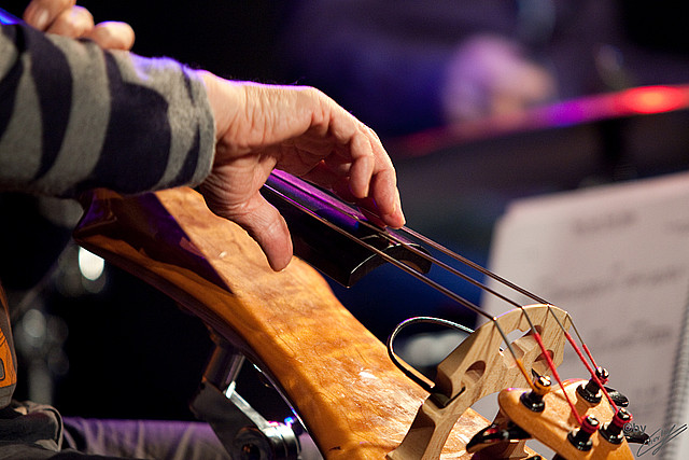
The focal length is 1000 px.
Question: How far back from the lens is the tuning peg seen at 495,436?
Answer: The camera is 92.9 centimeters from the tuning peg seen at 495,436.

